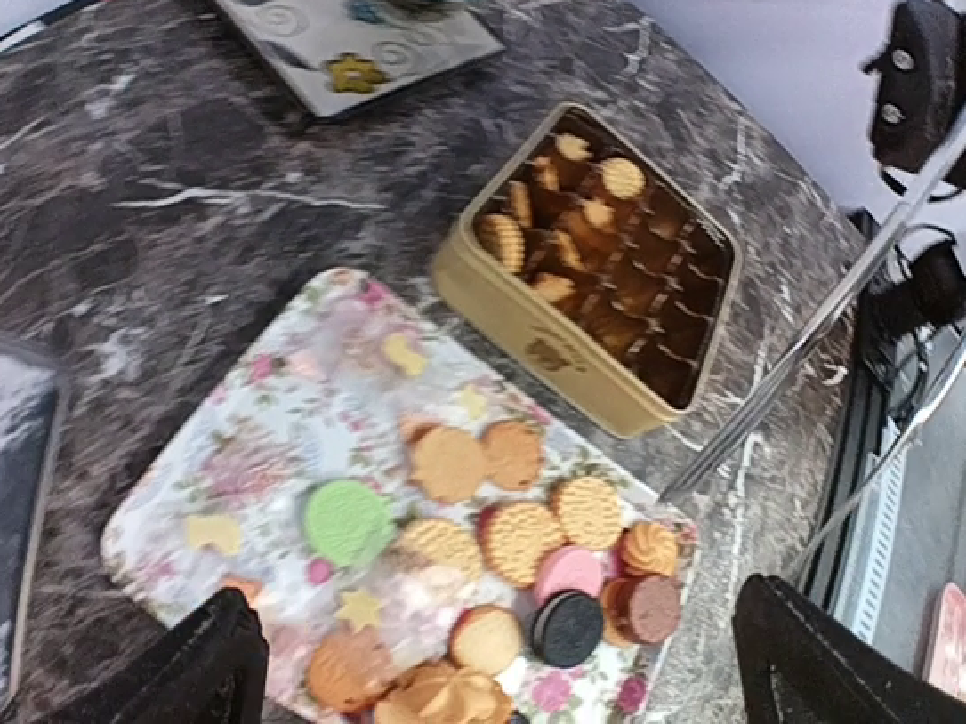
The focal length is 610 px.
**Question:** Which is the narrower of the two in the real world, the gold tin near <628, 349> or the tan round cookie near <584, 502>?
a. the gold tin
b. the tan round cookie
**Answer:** b

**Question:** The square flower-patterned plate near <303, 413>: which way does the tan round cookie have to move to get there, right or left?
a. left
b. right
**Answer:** a

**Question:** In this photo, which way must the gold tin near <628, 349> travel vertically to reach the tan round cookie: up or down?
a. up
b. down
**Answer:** b

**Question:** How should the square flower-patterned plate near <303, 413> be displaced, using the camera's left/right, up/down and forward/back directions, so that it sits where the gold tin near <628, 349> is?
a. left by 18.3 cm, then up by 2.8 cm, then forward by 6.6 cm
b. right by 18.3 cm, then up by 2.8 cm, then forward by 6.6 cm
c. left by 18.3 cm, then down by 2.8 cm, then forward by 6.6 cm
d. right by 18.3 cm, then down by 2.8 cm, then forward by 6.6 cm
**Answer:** b

